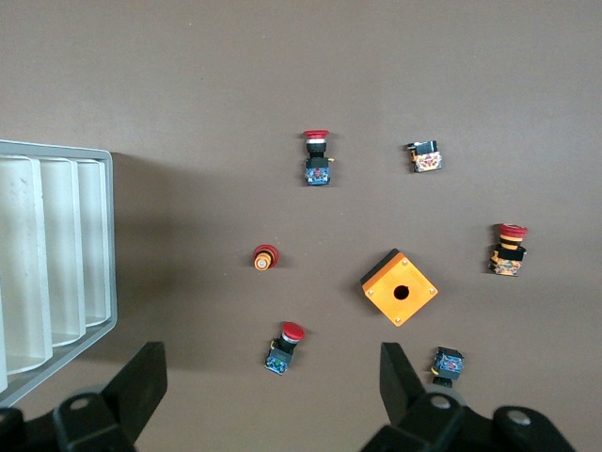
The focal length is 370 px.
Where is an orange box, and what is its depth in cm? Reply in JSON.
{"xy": [396, 286], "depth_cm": 50.8}
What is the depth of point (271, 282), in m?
0.578
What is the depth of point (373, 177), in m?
0.545
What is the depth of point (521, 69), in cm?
51.3
